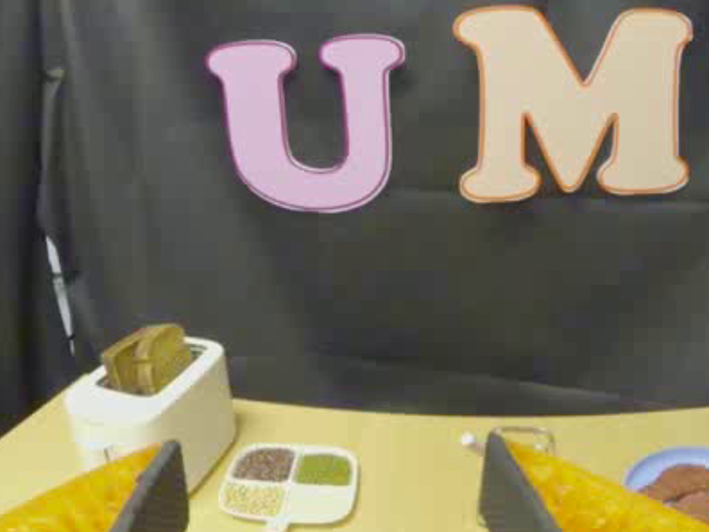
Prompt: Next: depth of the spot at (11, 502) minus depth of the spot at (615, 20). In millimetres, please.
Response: -123 mm

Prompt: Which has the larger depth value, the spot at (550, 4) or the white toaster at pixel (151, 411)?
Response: the spot at (550, 4)

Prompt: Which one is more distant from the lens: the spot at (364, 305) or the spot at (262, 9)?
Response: the spot at (364, 305)

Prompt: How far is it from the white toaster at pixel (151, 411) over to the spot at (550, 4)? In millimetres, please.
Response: 769 mm

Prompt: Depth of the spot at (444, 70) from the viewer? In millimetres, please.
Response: 767 mm

